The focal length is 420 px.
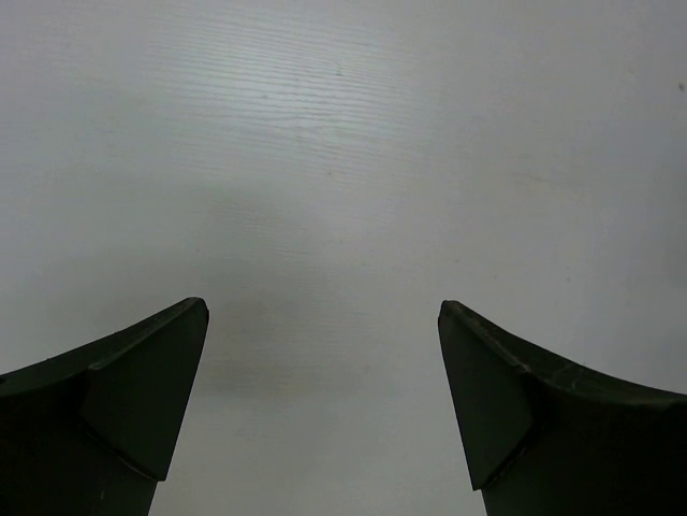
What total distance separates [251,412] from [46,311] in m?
0.175

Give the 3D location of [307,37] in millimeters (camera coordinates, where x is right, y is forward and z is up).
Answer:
(-20, 304, 163)

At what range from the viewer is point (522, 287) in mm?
379

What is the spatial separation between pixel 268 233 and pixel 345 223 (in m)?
0.061

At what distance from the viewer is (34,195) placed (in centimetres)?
29.2

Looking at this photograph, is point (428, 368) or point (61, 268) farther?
point (428, 368)

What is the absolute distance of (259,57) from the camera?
0.301 m

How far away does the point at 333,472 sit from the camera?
1.248ft

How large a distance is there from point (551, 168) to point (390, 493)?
33.1 centimetres

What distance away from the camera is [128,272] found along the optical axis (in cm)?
31.4

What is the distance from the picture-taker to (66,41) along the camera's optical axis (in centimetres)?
27.7

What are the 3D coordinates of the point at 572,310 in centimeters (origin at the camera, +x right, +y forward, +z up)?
(22.4, 39.4, -4.5)

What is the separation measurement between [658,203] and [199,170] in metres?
0.410

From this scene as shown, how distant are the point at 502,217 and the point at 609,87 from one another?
143 mm

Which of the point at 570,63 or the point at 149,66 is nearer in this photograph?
the point at 149,66

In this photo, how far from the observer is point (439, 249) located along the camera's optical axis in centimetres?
35.6

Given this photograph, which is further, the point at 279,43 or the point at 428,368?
the point at 428,368

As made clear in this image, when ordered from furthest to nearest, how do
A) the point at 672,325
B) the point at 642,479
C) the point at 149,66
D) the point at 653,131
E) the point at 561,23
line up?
the point at 672,325, the point at 653,131, the point at 561,23, the point at 149,66, the point at 642,479

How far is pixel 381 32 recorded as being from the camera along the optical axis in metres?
0.313

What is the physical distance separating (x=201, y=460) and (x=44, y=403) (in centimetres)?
32.5

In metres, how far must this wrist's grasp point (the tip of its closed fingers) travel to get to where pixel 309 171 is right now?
0.195

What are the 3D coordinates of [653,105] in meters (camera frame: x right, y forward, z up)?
(0.281, 0.368, 0.138)

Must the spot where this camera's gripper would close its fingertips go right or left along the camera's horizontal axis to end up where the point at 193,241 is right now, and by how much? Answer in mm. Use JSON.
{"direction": "left", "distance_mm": 102}

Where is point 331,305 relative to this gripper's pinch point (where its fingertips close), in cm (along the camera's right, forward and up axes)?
(0.2, 19.9, -1.9)

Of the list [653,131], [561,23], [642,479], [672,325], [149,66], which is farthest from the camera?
[672,325]

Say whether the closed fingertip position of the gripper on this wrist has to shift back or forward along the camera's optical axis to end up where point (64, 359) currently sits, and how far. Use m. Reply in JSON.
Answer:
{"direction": "back", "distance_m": 0.059}

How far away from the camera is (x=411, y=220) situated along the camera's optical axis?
1.137ft
